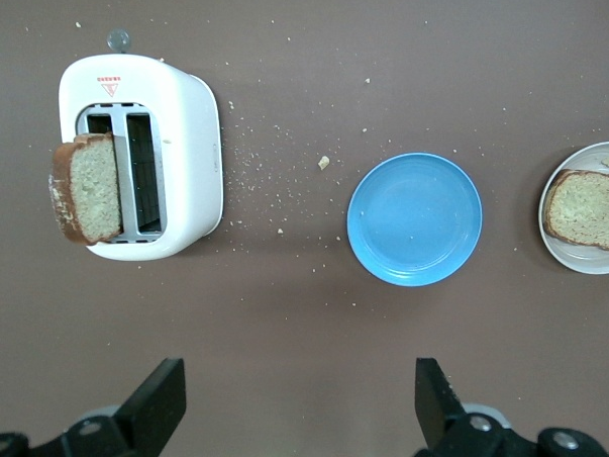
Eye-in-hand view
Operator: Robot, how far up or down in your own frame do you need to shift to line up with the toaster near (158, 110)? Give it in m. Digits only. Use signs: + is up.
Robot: 0.153
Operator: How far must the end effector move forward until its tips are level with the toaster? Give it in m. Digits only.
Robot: 0.256
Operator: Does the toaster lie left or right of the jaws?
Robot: left
